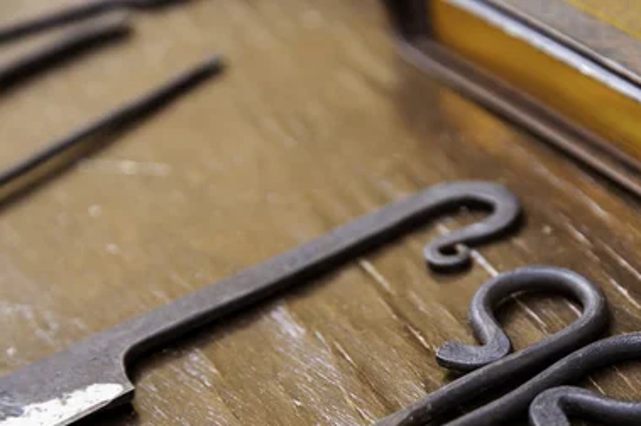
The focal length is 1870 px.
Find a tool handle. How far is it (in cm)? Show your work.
Position in the image: (325, 257)
Edge pixels: (112, 338), (511, 193)
Apparent size = sqrt((511 - 112)^2 + (338 - 193)^2) = 425 px
True size: about 9.5 cm
Distance = focal length * true size / apparent size = 1870 * 9.5 / 425 = 41.8 cm
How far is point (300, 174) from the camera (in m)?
0.46
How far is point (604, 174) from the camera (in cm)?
43.2
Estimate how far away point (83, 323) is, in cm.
41.7
